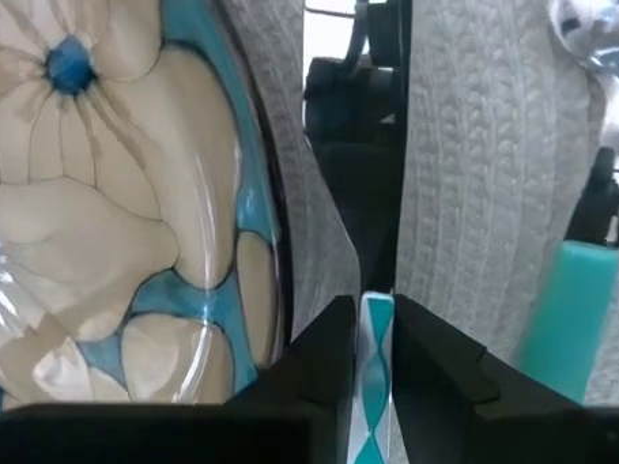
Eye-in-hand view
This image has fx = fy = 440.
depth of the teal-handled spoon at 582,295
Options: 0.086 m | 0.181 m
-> 0.086 m
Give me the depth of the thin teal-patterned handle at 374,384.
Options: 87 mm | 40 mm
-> 87 mm
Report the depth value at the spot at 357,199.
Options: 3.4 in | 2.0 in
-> 3.4 in
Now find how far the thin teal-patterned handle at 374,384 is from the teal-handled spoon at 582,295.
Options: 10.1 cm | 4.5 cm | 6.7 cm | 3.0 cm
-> 4.5 cm
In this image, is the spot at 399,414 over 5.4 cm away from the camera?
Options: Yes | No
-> Yes
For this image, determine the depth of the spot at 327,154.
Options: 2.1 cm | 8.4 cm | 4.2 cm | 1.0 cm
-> 8.4 cm
